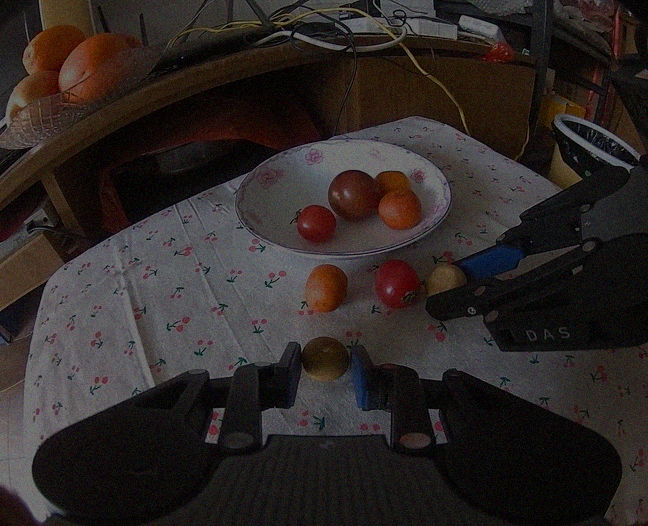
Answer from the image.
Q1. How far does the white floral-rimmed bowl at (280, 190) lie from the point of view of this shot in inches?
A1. 10.8 inches

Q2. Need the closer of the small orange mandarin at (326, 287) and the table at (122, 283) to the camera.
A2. the small orange mandarin

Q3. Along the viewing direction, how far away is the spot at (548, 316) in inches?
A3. 3.6 inches

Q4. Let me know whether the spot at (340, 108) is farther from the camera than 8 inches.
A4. yes

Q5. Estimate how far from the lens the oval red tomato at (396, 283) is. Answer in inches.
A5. 7.0 inches

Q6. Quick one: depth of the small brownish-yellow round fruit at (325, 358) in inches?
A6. 5.7 inches

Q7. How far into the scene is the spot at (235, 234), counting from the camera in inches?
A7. 9.9 inches

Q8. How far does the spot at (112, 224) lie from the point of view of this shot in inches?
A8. 12.0 inches

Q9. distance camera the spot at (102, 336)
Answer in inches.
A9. 7.3 inches

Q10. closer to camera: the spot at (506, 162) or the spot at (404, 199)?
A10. the spot at (404, 199)

